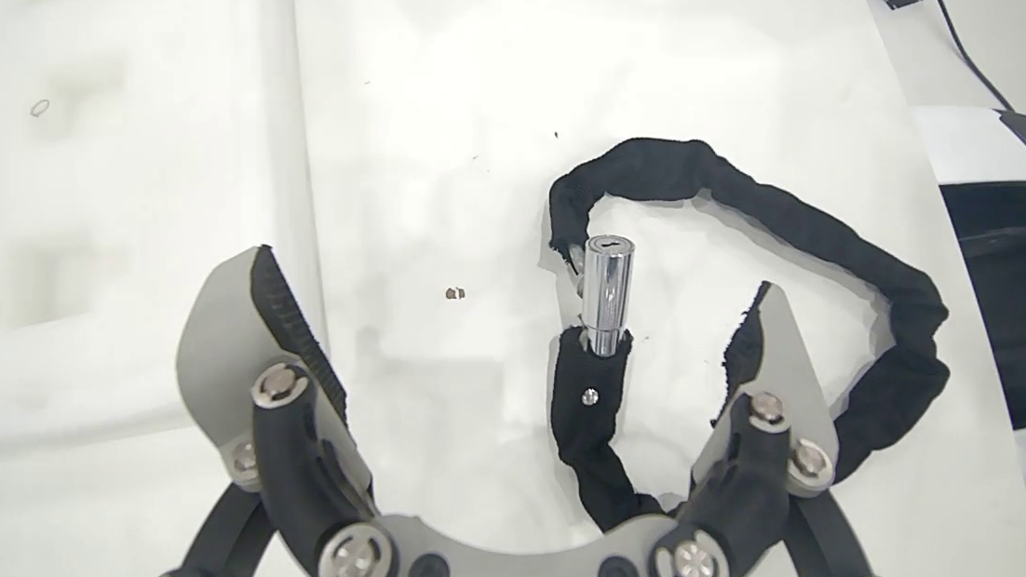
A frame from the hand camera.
| est. length of the shiny metal cylinder (m) | 0.048 |
| breadth of the shiny metal cylinder (m) | 0.018 |
